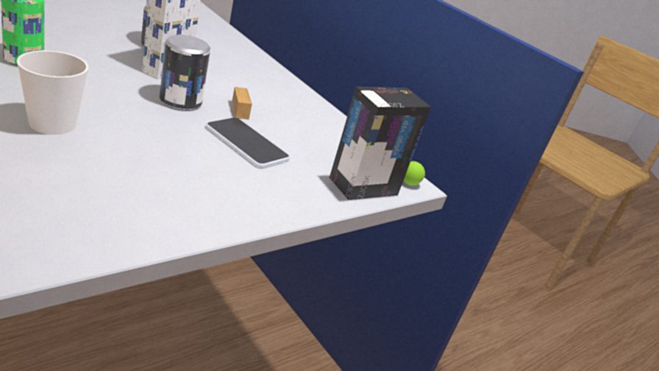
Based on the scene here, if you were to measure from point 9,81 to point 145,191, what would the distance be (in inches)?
14.03

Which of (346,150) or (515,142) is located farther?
(515,142)

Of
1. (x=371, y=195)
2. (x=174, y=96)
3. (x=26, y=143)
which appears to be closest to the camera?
(x=26, y=143)

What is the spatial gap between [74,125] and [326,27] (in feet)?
2.621

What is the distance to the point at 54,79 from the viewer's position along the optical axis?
2.589 feet

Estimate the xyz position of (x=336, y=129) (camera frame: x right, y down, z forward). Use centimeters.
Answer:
(1.3, -10.5, 109.9)

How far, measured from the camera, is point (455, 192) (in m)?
1.248

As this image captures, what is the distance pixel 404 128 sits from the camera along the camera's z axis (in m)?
0.864

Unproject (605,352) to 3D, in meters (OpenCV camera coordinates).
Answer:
(0.952, 0.574, 2.025)

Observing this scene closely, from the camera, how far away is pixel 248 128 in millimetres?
995

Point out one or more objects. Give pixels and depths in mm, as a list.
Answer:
- cup [52, 93]: 801 mm
- block [241, 103]: 1020 mm
- phone [248, 142]: 953 mm
- ball [414, 174]: 961 mm

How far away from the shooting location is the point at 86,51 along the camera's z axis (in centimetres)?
111.0

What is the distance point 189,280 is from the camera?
5.944 feet

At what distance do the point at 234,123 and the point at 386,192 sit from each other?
0.285 meters

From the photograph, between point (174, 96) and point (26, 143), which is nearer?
point (26, 143)

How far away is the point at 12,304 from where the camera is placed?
0.590 meters

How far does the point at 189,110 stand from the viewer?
101.0 cm

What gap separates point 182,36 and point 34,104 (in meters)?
0.278
